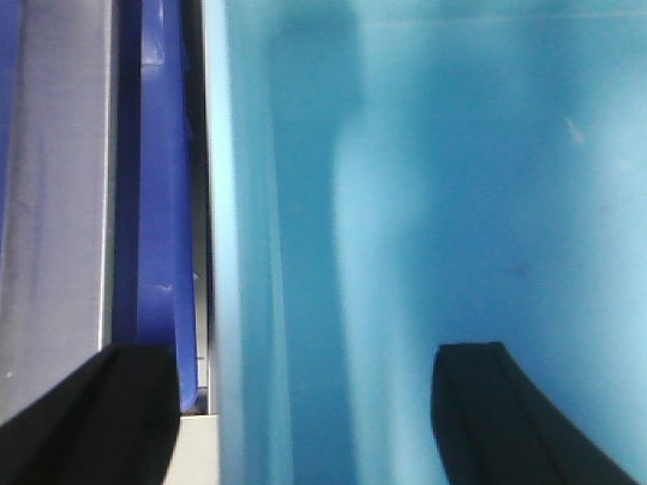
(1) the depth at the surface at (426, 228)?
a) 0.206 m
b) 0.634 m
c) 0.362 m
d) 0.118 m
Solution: a)
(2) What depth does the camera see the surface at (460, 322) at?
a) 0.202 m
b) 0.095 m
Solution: a)
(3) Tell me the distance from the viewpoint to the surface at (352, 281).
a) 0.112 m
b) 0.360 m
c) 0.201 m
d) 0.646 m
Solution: c)
